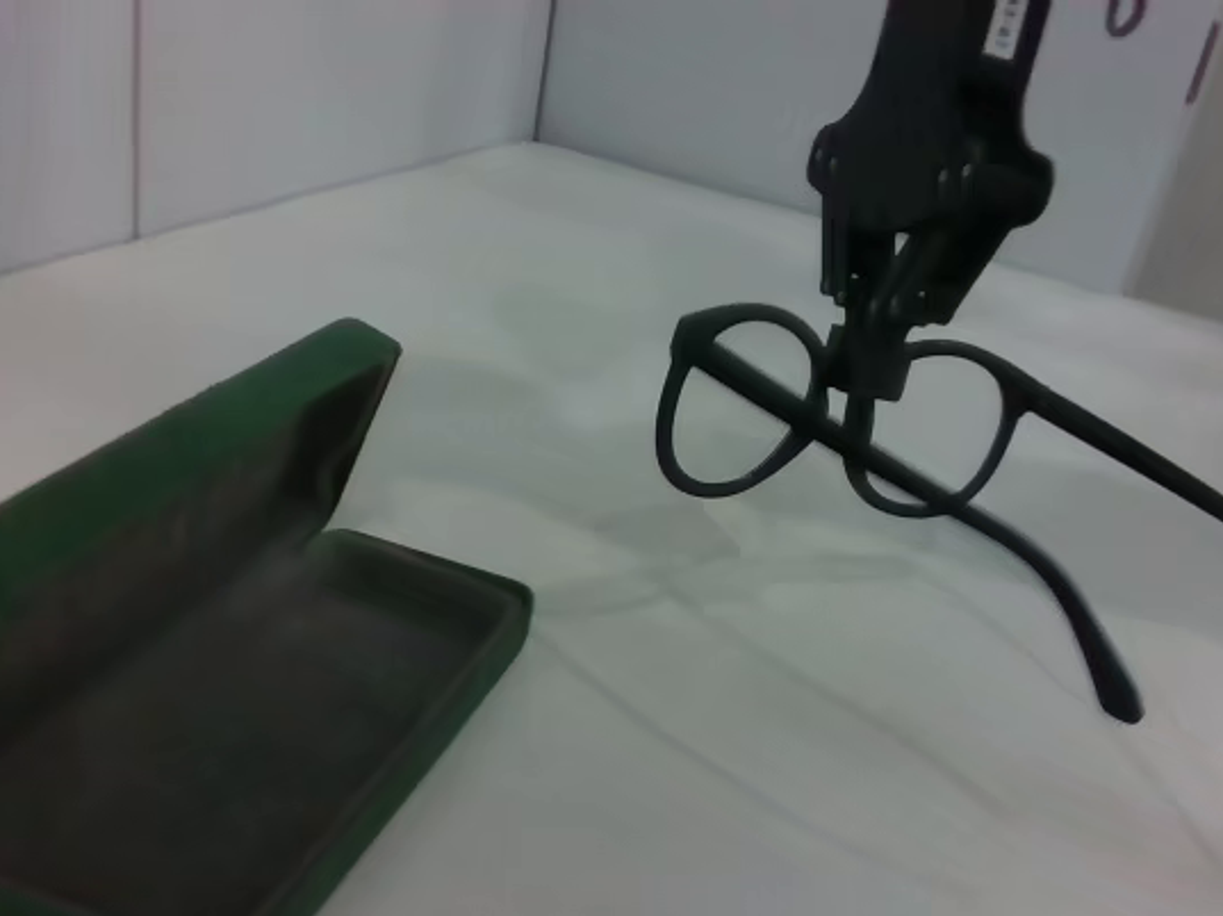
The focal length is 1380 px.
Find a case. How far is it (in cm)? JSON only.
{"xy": [187, 755], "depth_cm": 30.7}
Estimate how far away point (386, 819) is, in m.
0.308
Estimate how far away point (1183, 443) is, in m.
0.615
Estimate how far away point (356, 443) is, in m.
0.368
